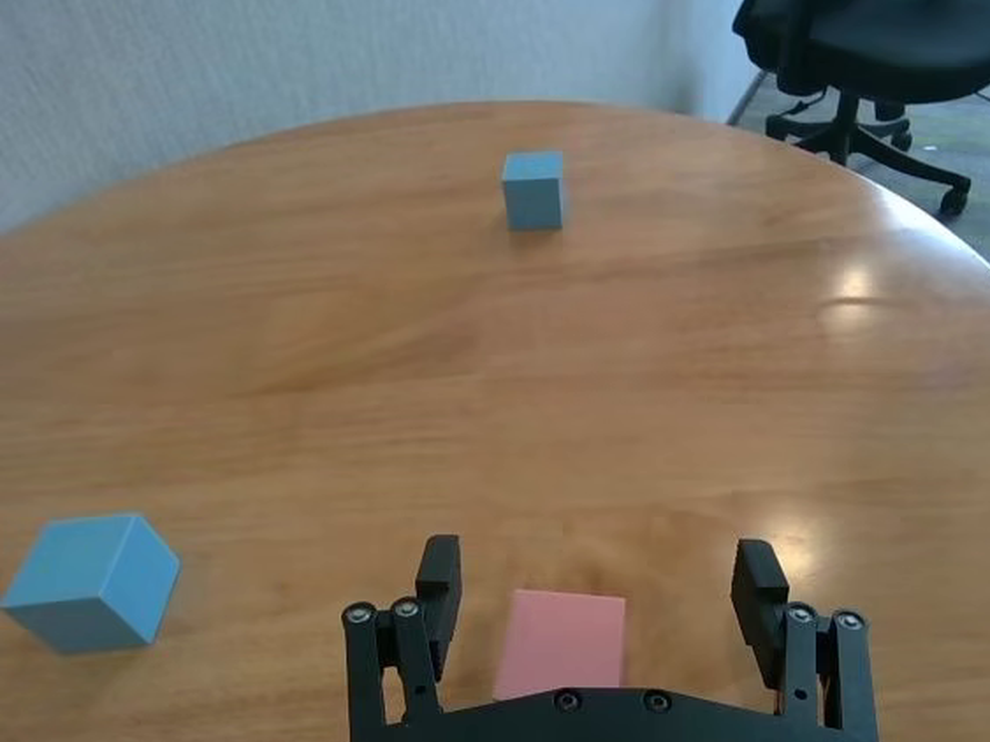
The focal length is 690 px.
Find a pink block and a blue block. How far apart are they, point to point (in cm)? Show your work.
Pink block: at (565, 640), depth ≈ 17.3 cm
Blue block: at (92, 586), depth ≈ 19.8 cm
Gap across the image ≈ 13.7 cm
Depth gap = 19.8 - 17.3 = 2.5 cm
Distance = sqrt(gap across the image^2 + depth gap^2) = sqrt(13.7^2 + 2.5^2) = 13.9 cm
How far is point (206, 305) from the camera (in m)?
0.354
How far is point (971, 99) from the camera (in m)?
2.149
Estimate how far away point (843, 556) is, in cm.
21.8
